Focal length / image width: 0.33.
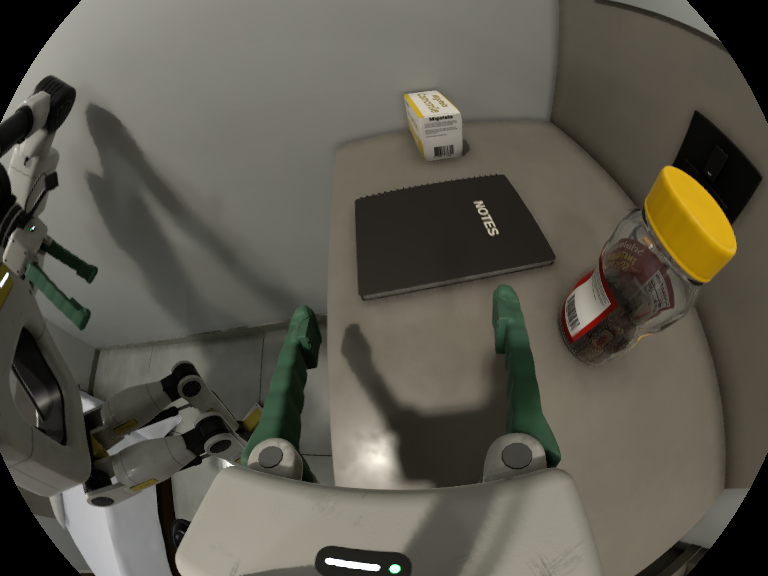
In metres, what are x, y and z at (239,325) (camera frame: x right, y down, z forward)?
(-0.733, 0.190, 1.124)

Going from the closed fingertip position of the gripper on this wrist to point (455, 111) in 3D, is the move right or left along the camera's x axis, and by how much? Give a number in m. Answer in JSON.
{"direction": "right", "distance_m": 0.089}

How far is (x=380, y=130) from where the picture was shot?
43.5cm

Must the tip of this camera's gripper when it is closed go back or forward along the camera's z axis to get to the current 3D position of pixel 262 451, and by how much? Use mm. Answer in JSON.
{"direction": "back", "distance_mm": 110}

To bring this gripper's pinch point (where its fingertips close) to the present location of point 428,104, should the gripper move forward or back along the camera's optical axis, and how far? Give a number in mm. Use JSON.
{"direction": "forward", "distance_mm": 140}

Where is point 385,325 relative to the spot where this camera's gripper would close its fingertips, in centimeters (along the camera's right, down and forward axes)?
(-1.2, 1.6, 6.0)

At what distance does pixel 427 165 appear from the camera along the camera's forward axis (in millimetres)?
350

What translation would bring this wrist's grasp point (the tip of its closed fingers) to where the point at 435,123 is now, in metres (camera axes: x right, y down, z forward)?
(0.059, -0.252, 0.123)

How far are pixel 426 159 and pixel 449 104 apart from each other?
10.1 cm

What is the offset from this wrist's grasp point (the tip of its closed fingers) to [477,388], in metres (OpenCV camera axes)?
(0.064, 0.064, 0.014)

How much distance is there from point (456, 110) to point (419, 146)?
0.290ft

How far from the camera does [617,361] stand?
0.531 ft

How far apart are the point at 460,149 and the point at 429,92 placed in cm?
14.0

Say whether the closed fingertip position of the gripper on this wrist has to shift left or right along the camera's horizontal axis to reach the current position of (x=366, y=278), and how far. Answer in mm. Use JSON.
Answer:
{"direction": "left", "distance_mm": 31}

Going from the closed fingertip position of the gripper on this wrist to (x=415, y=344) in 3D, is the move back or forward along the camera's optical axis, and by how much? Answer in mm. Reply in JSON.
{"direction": "forward", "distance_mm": 45}

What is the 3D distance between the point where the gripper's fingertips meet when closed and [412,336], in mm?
57

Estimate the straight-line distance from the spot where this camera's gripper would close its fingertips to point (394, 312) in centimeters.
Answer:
6.5

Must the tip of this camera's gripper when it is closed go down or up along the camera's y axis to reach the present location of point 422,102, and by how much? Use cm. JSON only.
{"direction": "up", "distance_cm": 31.6}

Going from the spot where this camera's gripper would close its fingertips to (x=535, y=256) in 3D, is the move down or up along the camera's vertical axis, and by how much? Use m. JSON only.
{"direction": "up", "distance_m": 0.052}

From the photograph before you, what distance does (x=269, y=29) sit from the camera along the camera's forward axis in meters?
0.222
